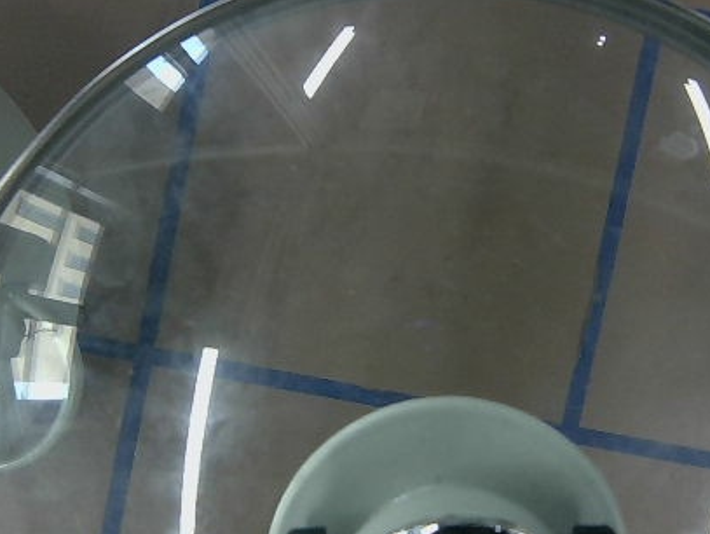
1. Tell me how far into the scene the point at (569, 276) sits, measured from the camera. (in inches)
Depth: 18 in.
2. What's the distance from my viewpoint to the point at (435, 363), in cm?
That's 41 cm.
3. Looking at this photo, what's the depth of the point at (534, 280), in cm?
I'd estimate 45 cm.
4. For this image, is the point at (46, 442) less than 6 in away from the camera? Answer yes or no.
No
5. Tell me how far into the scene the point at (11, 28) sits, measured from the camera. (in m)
Roughly 0.42 m from the viewpoint.
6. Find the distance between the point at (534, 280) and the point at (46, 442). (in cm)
Just about 30 cm.
